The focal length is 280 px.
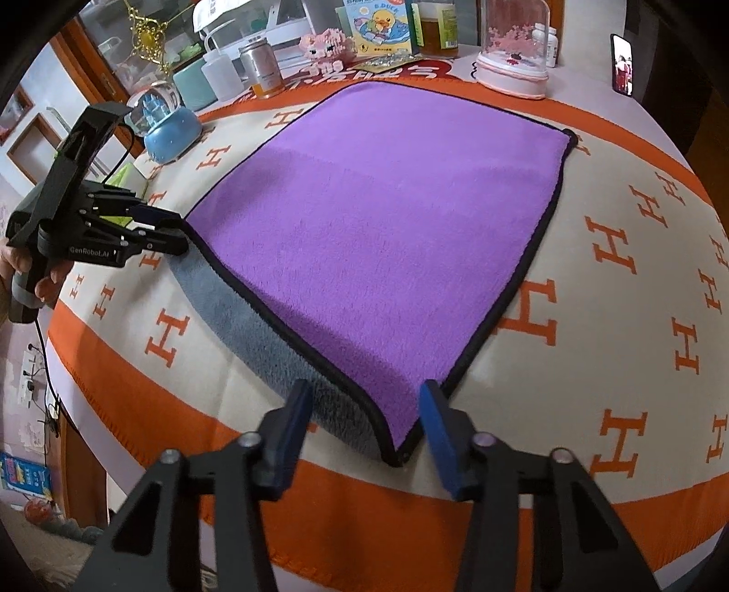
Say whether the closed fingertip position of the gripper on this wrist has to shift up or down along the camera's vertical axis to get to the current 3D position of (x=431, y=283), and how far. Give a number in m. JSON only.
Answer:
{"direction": "up", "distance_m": 0.054}

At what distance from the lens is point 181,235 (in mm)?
203

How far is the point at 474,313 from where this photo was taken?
15.2 centimetres

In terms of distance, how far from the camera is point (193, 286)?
0.632ft

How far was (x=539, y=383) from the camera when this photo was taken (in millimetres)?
132

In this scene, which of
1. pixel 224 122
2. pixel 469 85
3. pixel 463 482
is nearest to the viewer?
pixel 463 482

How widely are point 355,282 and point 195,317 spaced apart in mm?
131

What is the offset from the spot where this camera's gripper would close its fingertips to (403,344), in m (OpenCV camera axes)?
(0.020, -0.019, 0.024)

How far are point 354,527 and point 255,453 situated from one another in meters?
0.10

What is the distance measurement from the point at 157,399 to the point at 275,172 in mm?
227

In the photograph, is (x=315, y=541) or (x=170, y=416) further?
(x=170, y=416)

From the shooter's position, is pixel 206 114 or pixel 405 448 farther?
pixel 206 114

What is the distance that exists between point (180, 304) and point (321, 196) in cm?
15.0

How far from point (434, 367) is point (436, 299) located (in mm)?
40

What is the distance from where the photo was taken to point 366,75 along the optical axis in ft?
1.03

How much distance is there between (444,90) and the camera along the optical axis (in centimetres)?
26.0

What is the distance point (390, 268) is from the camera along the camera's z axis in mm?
171

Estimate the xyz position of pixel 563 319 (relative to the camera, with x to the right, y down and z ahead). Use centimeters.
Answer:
(12.3, 0.4, 14.2)

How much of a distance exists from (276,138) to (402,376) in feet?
0.93

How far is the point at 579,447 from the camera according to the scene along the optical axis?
0.11 metres

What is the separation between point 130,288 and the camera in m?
0.23

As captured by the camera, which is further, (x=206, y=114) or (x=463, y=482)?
(x=206, y=114)

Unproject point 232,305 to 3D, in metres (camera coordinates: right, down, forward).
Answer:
(-0.090, -0.005, 0.173)

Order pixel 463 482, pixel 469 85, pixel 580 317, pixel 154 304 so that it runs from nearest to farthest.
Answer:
pixel 463 482 < pixel 580 317 < pixel 154 304 < pixel 469 85

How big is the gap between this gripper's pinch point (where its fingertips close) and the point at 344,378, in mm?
14

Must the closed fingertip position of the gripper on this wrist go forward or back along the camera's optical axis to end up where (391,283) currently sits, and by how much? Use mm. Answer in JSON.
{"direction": "forward", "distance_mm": 38}

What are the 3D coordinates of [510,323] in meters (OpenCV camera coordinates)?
(0.085, 0.006, 0.149)
